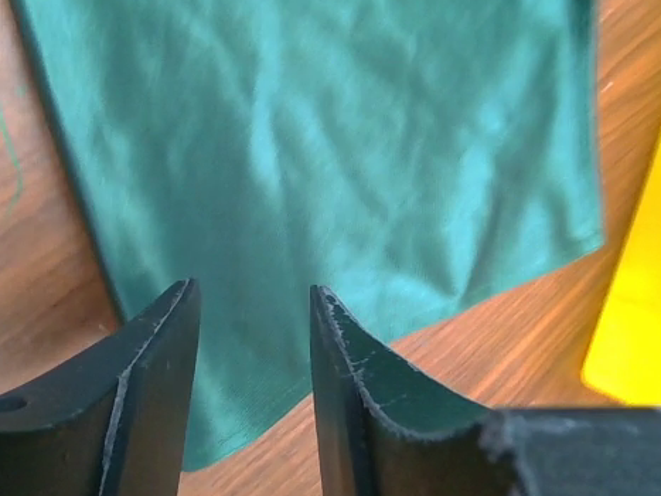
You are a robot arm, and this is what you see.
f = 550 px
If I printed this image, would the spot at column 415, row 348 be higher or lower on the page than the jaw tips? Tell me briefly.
The spot at column 415, row 348 is lower in the image.
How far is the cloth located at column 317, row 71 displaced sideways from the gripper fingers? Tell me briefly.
Roughly 0.022 m right.
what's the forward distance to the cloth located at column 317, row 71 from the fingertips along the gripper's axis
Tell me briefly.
About 0.100 m, forward only.
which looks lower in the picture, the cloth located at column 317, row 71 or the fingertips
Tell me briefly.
In the picture, the fingertips appear lower than the cloth located at column 317, row 71.
